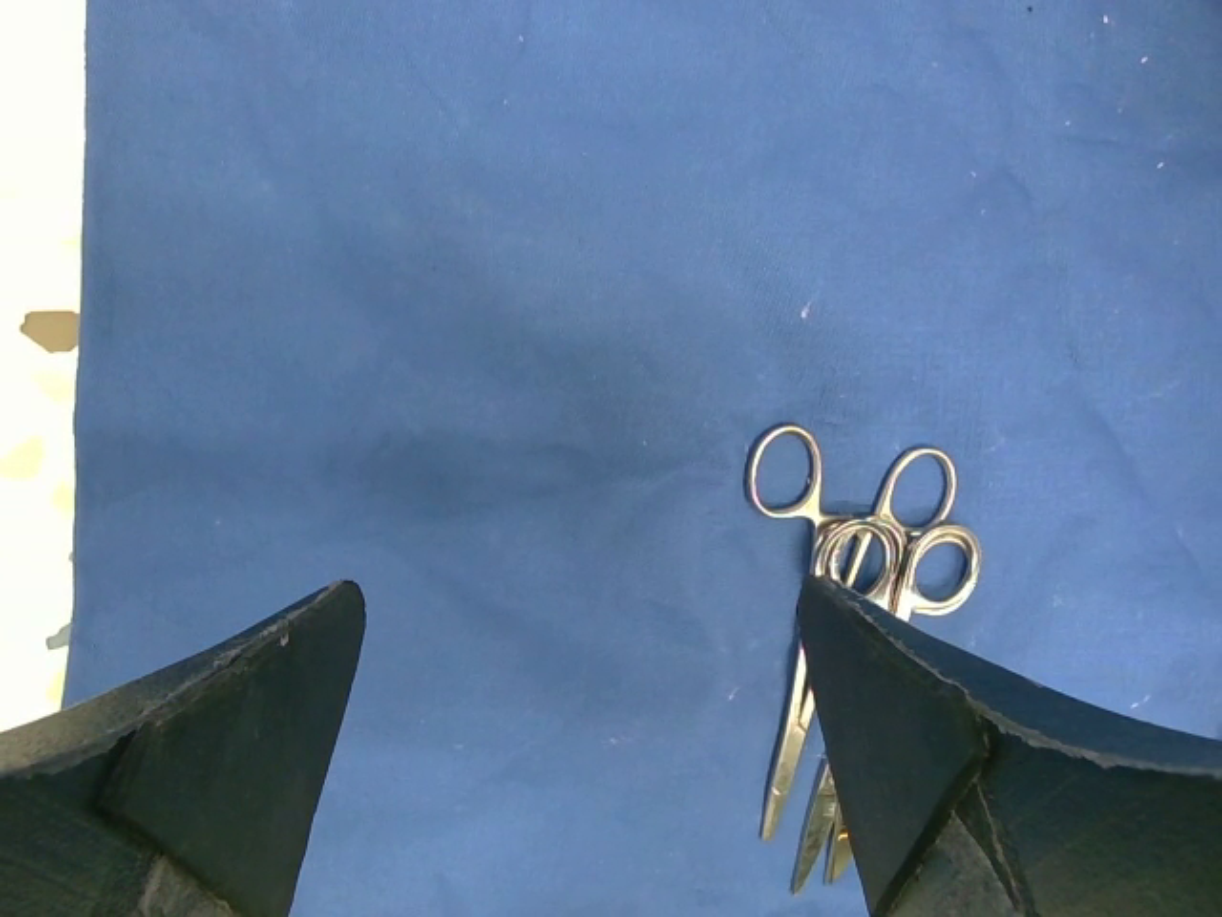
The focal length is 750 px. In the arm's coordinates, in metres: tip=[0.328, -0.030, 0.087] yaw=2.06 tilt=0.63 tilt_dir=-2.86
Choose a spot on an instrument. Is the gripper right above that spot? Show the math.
Instrument: at (842, 539)
Spot straight below the gripper: (556, 495)
Offset right in the picture ≈ 0.088 m
Offset up in the picture ≈ -0.017 m
Picture right, in the arm's axes = (cos(yaw), sin(yaw)) = (cos(2.06), sin(2.06)) = (-0.470, 0.883)
Picture up, in the arm's axes = (-sin(yaw), cos(yaw)) = (-0.883, -0.470)
Move = offset right × picture right + offset up × picture up = 0.088 × (-0.470, 0.883) + (-0.017) × (-0.883, -0.470) = (-0.026, 0.086) m
Target = tip + move = (0.328, -0.030) + (-0.026, 0.086) = (0.302, 0.056) m
Distance to move = √((-0.026)² + 0.086²) = 0.090 m
Lined up (within 0.02 m)? 0.090 ≥ 0.02, so no
